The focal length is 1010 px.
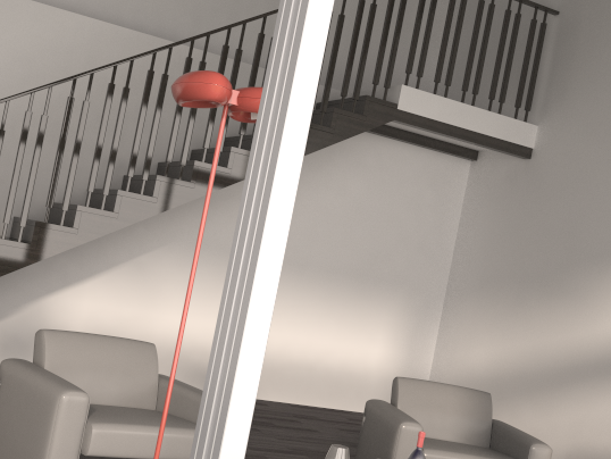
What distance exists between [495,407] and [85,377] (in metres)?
4.95

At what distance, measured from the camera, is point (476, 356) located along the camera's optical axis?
950cm

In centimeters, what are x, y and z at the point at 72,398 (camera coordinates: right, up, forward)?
(-102, -74, 444)

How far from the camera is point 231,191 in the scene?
916 cm

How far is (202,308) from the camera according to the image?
9.10 meters

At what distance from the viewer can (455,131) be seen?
8982 mm

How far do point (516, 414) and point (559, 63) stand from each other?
323cm

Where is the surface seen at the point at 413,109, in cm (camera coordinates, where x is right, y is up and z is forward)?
(95, 104, 878)

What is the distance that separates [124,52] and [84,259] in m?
1.80

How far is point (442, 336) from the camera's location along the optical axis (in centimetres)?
1008

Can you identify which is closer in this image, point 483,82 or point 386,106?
point 386,106

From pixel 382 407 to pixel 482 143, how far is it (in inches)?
148

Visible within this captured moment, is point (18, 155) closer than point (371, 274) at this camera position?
Yes

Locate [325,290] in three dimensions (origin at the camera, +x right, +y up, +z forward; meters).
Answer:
(0.19, -0.58, 9.61)

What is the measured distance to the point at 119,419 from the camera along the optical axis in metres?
4.62

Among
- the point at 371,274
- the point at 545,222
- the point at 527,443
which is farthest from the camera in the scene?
the point at 371,274

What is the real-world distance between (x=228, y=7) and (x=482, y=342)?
13.6 ft

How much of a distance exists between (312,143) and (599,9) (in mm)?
2862

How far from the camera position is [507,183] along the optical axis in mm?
9602

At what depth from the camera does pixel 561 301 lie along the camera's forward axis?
8.55 meters

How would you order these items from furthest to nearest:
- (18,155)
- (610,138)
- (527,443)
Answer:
(610,138), (18,155), (527,443)

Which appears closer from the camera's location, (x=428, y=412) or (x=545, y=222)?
(x=428, y=412)

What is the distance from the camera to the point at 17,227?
8120 millimetres
